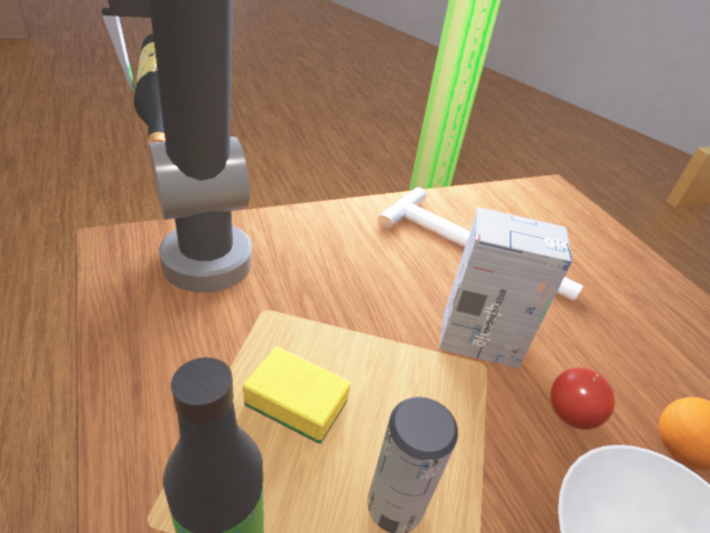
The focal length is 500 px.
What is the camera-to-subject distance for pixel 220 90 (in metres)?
0.473

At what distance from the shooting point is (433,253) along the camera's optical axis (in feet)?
2.454

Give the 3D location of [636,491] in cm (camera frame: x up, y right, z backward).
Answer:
(-22.0, 27.6, -47.2)

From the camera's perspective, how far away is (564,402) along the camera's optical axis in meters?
0.513

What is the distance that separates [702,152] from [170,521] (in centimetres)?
247.4

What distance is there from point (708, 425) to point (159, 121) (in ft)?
2.487

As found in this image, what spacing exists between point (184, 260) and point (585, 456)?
493 millimetres

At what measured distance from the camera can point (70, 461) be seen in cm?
109.7

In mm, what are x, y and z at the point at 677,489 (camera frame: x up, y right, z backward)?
(-215, 312, -463)

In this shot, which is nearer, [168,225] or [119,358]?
[119,358]

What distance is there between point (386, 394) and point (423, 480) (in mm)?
177

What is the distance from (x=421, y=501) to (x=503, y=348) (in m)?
0.238

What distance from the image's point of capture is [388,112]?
2682mm

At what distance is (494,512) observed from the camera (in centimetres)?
45.8

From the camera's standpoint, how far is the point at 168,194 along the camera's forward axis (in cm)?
54.0

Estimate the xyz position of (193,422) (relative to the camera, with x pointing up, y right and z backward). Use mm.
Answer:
(-80, -82, -263)

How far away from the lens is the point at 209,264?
623 millimetres

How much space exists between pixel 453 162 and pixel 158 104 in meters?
1.227

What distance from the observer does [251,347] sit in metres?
0.577
